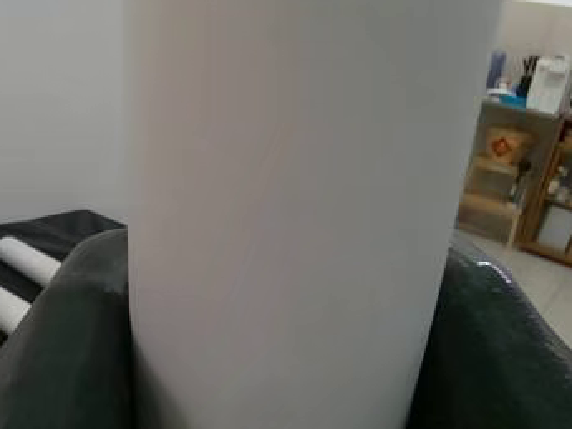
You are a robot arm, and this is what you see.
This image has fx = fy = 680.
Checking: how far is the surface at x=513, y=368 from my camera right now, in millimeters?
64 millimeters
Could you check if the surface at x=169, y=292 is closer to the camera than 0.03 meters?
no
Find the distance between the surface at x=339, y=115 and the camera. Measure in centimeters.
5.5 centimeters
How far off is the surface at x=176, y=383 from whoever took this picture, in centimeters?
6.5 centimeters
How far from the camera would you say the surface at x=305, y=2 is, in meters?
0.053 meters
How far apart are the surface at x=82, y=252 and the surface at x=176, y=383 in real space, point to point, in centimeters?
2.2 centimeters
